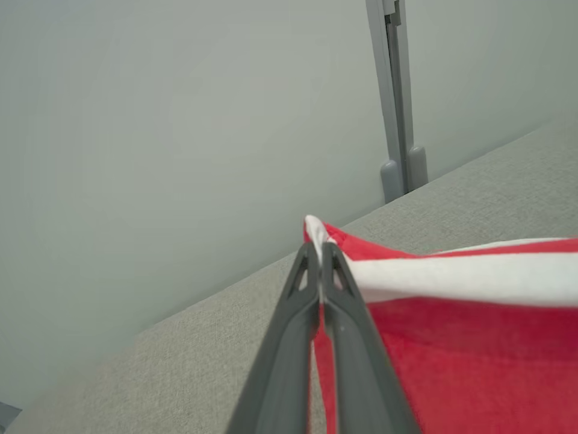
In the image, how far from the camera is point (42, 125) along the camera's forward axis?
1.297 ft

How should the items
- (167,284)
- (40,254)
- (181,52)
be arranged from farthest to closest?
(167,284)
(40,254)
(181,52)

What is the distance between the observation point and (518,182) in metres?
0.280

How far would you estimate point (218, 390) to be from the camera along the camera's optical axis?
0.223 m

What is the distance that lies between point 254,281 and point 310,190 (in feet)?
0.895

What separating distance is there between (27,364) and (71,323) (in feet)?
0.403

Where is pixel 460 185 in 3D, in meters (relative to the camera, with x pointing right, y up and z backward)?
(0.191, 0.036, -0.312)

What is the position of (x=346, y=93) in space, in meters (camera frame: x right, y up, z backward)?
(0.090, 0.194, -0.465)

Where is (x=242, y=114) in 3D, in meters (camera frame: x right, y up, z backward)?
(-0.067, 0.149, -0.450)

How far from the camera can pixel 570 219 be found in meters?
0.219

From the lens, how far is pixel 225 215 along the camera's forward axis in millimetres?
534

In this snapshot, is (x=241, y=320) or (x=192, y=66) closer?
(x=241, y=320)

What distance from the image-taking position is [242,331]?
0.856 ft

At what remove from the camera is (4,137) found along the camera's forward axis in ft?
1.272

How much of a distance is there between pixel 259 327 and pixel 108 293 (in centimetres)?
40.0

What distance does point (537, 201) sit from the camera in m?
0.249

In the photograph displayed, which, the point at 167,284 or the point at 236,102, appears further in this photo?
the point at 167,284

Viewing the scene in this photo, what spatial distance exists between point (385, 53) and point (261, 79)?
19.2 centimetres

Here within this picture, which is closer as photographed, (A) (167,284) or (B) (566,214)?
(B) (566,214)

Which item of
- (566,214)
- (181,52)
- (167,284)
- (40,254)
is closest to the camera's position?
(566,214)

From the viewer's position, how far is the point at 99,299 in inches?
21.12

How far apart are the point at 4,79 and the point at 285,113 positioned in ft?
1.090

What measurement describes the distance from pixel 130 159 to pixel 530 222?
0.490 metres
